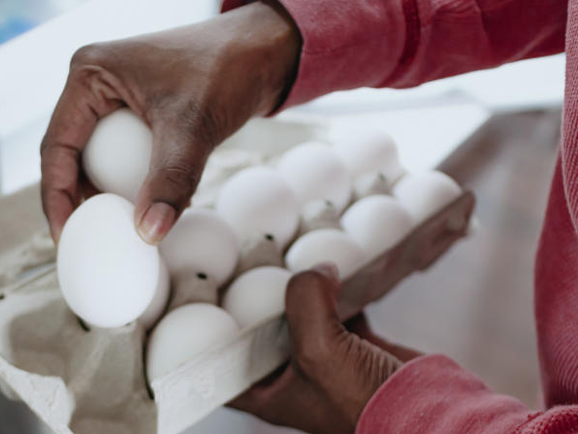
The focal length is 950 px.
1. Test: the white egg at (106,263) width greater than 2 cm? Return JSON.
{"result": true}
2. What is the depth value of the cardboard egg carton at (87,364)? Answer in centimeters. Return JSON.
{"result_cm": 42.4}
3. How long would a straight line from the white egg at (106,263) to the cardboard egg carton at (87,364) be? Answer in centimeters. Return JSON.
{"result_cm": 5.5}
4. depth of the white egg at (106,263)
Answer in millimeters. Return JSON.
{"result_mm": 393}
